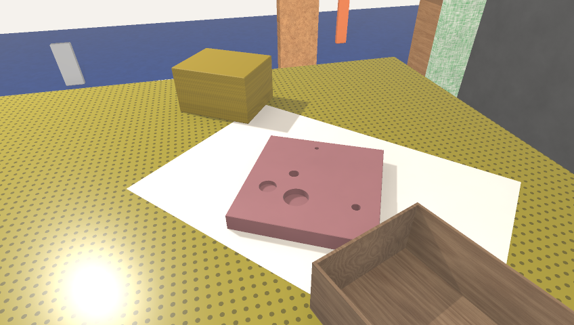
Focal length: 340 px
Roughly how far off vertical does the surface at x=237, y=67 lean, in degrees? 90
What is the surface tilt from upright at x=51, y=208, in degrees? 90
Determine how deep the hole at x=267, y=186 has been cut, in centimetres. 0.5
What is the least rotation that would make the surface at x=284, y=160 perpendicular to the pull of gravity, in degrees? 0
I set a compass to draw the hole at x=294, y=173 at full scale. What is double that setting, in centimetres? 1.2
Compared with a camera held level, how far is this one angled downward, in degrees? 36
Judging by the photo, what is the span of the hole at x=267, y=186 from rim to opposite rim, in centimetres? 1.9
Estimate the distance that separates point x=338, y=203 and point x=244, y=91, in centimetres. 22.4
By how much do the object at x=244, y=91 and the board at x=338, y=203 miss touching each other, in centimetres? 7.1
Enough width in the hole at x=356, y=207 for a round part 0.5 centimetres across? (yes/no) Yes.
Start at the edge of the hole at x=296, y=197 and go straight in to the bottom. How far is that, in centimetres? 0.8
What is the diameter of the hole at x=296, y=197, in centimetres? 2.6
